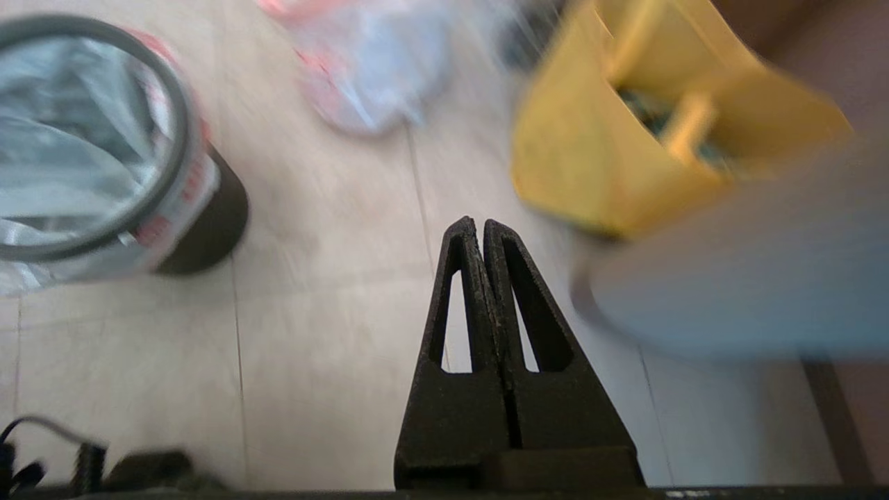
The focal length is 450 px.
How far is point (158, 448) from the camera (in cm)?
60.2
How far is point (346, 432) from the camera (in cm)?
64.1
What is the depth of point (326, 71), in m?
0.623
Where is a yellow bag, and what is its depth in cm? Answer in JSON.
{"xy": [619, 179], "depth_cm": 53.1}
